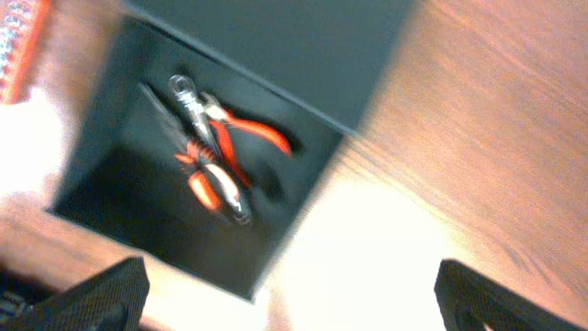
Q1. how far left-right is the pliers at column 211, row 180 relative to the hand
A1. 8.8 cm to the left, roughly.

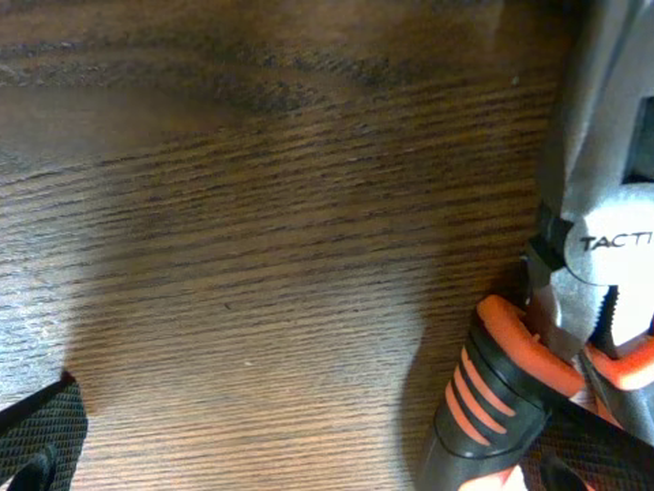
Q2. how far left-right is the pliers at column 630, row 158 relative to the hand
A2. 4.2 cm to the right, roughly.

